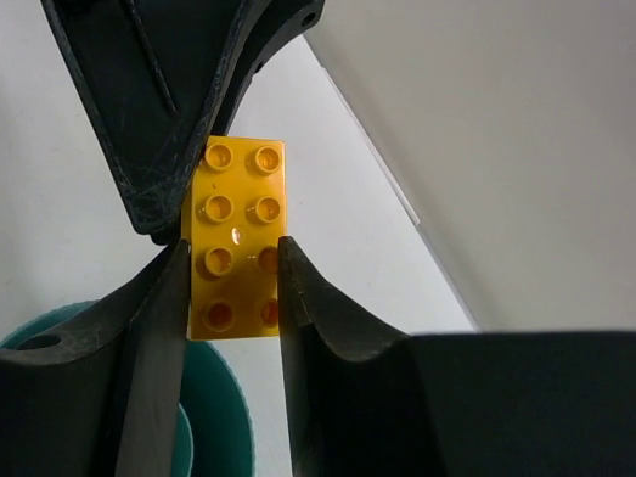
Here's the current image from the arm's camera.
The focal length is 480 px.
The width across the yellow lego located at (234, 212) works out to 3 cm.
